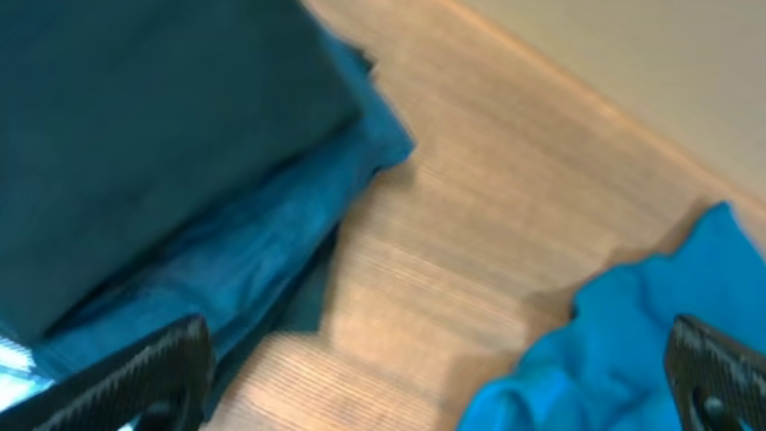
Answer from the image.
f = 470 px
What is the two-direction offset between the gripper axis and the blue fabric near <584, 382>?
A. right by 0.114 metres; down by 0.244 metres B. right by 0.114 metres; up by 0.244 metres C. left by 0.114 metres; down by 0.244 metres D. left by 0.114 metres; up by 0.244 metres
Answer:
A.
Depth of the blue fabric near <584, 382> from the viewer?
A. 0.374 metres B. 0.194 metres
Answer:
A.
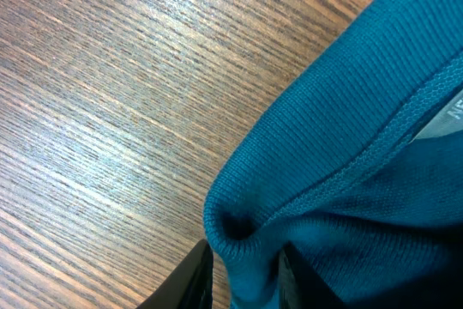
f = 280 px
What is the two-direction offset between the gripper axis and the blue knit fabric near <394, 209>?
A. right by 0.048 metres; up by 0.017 metres B. left by 0.048 metres; up by 0.017 metres
Answer:
A.
Depth of the blue knit fabric near <394, 209> from the viewer?
A. 0.089 metres B. 0.051 metres
Answer:
A.
